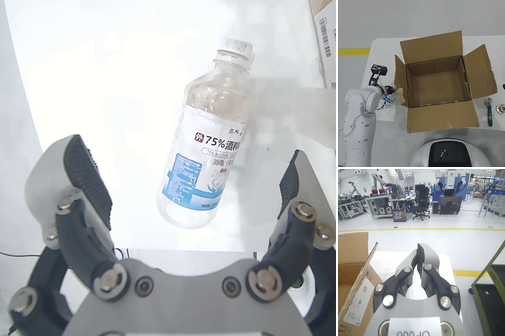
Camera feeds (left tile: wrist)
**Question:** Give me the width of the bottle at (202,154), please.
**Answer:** ~6.0 cm

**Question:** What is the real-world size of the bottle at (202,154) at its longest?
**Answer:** ~17.4 cm

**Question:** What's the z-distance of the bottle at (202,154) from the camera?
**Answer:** ~17.7 cm

